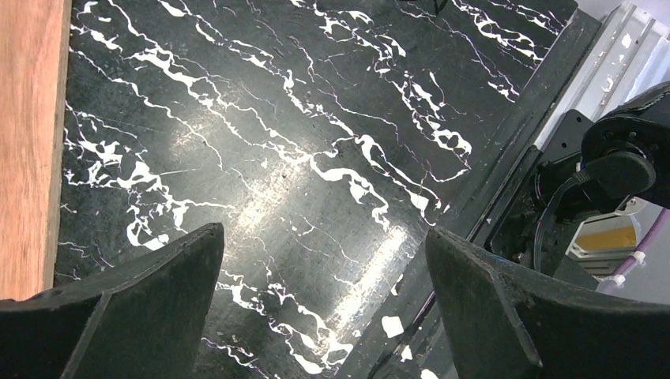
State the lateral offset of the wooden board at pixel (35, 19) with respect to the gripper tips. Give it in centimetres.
For the wooden board at pixel (35, 19): 26.4 centimetres to the left.
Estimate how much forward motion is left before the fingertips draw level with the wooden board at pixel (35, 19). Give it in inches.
9.3 inches in the pointing direction.
